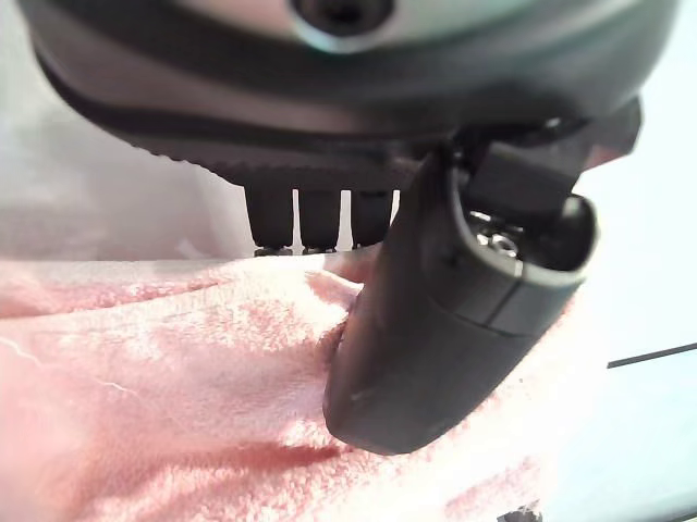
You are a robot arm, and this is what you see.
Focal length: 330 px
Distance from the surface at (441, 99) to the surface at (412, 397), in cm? 5.9
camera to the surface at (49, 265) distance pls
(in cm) 11.6
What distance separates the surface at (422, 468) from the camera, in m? 0.115
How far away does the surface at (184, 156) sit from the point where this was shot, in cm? 6.2
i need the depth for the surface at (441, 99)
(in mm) 49
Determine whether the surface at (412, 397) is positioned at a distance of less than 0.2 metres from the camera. yes
